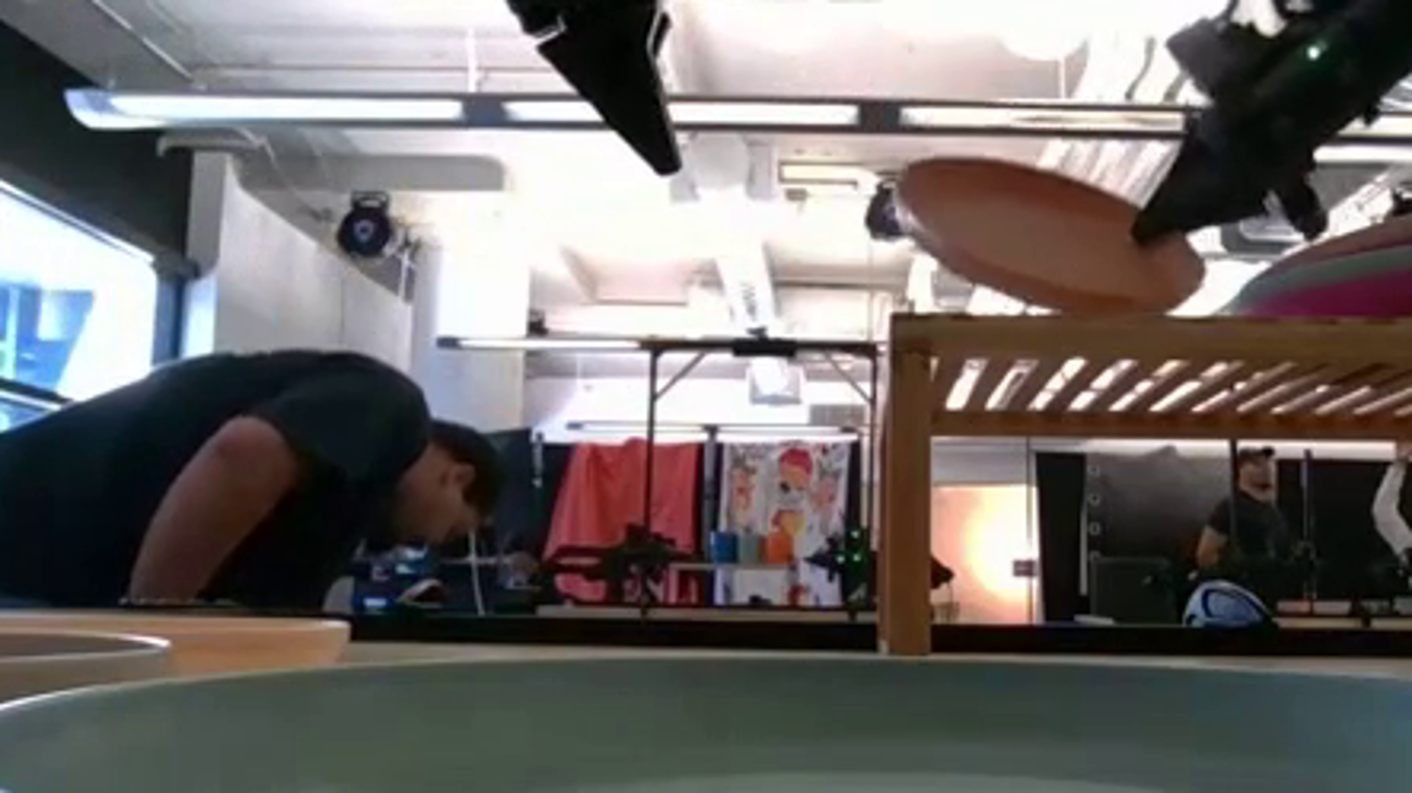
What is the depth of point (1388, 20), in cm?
56.4
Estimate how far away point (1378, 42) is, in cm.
56.8
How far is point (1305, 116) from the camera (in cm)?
58.7
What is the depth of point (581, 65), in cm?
46.5
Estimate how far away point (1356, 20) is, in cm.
57.1
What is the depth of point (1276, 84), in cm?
59.0
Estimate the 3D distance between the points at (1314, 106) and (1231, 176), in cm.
5.6
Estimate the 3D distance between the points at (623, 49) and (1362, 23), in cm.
40.1
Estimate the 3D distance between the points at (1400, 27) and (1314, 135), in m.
0.065
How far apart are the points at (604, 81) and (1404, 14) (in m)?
0.428
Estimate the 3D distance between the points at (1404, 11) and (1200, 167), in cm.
12.6
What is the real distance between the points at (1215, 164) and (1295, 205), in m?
0.095
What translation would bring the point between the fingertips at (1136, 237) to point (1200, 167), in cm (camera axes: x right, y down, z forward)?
2.9, -3.4, -3.1
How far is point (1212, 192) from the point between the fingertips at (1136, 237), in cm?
5.6
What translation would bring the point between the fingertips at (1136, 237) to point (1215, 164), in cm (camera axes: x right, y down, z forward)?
3.6, -3.4, -3.8
